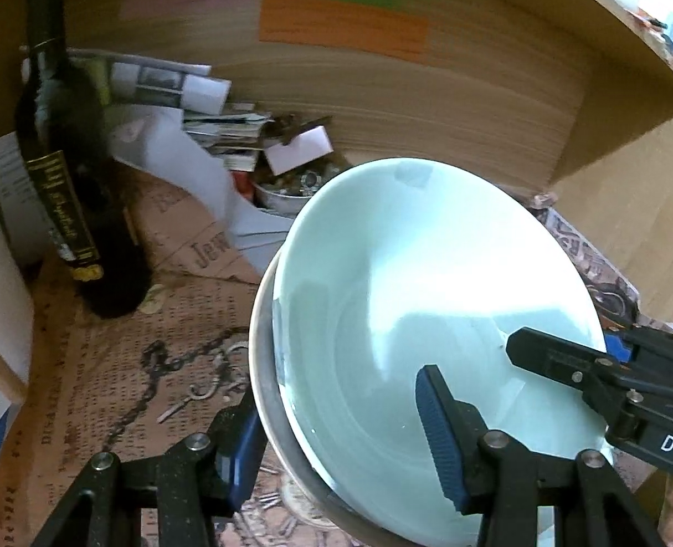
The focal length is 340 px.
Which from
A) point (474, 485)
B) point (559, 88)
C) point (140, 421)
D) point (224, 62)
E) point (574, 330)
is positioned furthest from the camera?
point (559, 88)

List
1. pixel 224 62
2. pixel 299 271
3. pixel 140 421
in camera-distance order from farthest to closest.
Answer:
pixel 224 62, pixel 140 421, pixel 299 271

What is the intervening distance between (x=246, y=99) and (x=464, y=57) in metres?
0.293

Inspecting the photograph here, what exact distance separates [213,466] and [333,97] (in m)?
0.422

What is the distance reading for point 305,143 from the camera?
35.7 centimetres

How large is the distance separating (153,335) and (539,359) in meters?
0.264

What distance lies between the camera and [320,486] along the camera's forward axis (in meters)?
0.077

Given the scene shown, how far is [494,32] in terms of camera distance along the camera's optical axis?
0.340 meters

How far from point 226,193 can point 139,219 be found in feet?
0.294

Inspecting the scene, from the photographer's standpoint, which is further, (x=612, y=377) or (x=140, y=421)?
(x=140, y=421)

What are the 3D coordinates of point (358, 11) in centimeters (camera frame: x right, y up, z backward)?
(2.4, 31.4, -31.6)

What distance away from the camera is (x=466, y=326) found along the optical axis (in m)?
0.154

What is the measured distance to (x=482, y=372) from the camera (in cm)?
14.4

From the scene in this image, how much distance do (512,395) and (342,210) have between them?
114mm

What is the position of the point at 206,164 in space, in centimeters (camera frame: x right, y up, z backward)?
(-12.0, 10.2, -28.7)

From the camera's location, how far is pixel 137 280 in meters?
0.262

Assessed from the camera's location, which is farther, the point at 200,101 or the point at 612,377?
the point at 200,101

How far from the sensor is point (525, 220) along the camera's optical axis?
0.145 metres

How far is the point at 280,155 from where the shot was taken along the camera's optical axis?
357mm

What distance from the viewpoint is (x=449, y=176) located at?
0.468 feet

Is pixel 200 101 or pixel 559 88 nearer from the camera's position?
pixel 200 101

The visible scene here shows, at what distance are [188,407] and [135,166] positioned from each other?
190 millimetres

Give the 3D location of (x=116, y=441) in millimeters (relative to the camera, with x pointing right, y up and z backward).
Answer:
(-146, -108, -168)
